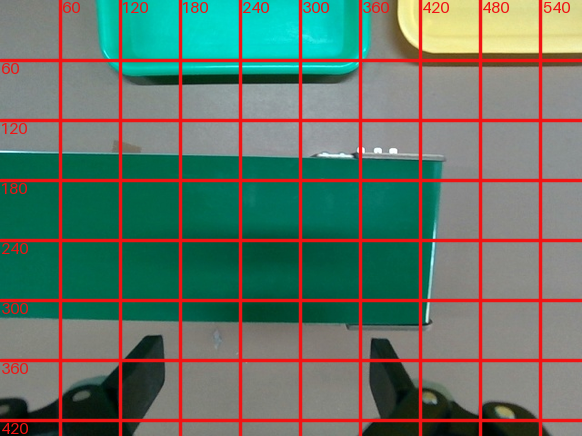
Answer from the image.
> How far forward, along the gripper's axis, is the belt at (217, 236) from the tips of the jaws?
Looks like 5.8in.
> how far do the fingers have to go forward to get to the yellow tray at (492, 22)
About 8.3in.
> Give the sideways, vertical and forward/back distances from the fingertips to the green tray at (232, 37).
About 1.9in left, 8.6in up and 8.3in forward.
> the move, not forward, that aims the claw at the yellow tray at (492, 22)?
8.3in right and 9.2in up in the gripper's own frame.
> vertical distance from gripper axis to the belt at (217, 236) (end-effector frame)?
Estimate: 1.1in up.
